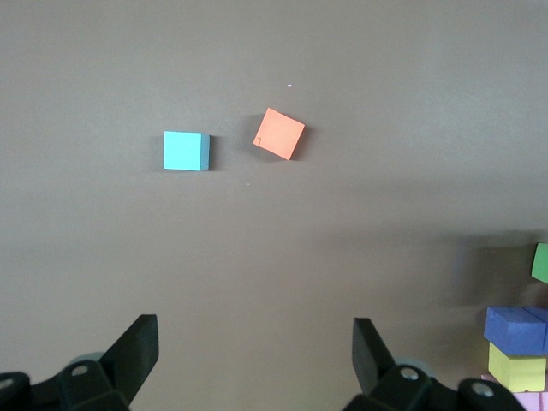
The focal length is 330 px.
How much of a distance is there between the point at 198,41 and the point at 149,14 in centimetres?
9.2

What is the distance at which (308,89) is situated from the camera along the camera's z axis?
1.833 ft

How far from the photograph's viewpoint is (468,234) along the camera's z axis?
23.17 inches

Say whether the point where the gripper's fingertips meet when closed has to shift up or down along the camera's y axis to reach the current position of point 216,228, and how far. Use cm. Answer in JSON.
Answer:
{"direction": "up", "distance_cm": 2.8}

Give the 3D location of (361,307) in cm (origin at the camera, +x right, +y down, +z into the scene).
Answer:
(15.9, 18.4, 61.8)

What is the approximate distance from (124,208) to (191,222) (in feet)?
0.411

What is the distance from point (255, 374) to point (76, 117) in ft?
1.907

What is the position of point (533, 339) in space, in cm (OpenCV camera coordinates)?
(43.3, 22.0, 55.6)

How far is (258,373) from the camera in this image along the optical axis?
2.126ft

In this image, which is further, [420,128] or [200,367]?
[200,367]

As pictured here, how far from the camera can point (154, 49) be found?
1.828ft

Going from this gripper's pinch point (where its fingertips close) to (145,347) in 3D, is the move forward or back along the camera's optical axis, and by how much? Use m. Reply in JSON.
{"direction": "back", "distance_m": 0.028}

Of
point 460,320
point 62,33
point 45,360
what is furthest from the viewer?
point 45,360

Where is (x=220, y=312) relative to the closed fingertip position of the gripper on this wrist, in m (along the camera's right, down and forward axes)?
(-0.097, 0.133, 0.465)

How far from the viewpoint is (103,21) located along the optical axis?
553 mm

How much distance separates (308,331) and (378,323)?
5.23 inches

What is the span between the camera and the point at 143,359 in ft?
0.444

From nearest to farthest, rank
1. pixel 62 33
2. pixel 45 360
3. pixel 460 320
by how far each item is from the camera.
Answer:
pixel 62 33 → pixel 460 320 → pixel 45 360

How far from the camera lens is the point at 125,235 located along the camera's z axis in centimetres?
61.2

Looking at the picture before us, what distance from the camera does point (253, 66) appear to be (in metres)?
0.556

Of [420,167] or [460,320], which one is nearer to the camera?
[420,167]

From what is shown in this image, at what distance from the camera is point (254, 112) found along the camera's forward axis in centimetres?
56.8

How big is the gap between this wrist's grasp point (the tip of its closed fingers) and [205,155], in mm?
434

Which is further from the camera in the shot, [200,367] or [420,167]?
[200,367]

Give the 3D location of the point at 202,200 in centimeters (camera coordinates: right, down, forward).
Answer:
(-13.3, -1.5, 59.6)

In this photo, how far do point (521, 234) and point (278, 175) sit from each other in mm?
444

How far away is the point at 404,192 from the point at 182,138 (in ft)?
1.262
